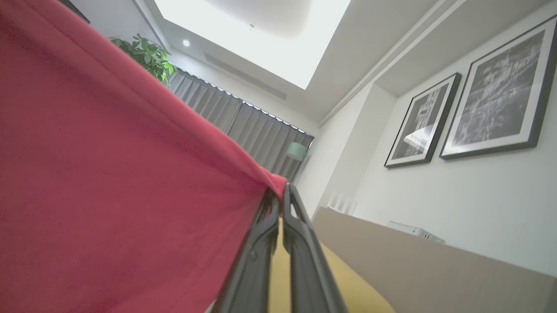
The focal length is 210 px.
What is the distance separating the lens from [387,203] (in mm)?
1409

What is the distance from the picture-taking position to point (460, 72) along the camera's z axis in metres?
1.291

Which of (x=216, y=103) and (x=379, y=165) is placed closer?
(x=379, y=165)

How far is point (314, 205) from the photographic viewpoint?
1935 mm

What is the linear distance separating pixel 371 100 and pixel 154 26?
3.363 m

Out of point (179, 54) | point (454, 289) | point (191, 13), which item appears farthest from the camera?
point (179, 54)

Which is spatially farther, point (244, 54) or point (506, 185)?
point (244, 54)

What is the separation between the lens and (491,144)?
0.853 m

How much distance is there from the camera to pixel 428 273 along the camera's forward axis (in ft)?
1.956

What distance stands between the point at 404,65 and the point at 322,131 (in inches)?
72.44

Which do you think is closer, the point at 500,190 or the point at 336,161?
the point at 500,190

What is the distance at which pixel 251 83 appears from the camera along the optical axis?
3771mm

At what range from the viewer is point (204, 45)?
331.9cm

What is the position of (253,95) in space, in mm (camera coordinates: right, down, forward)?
(-445, -1405, 3831)

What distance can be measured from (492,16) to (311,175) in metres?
1.983

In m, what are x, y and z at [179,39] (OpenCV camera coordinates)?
(-1.627, -2.207, 3.451)

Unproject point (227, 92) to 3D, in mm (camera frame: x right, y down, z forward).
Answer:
(-910, -1443, 3783)

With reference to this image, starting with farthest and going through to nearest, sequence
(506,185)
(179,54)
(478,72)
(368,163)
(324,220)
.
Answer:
(179,54) → (368,163) → (324,220) → (478,72) → (506,185)

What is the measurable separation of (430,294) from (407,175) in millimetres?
934

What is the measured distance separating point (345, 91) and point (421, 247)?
7.953 feet

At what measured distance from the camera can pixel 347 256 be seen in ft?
3.477

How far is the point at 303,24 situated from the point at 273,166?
7.080ft

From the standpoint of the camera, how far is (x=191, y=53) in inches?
146.34
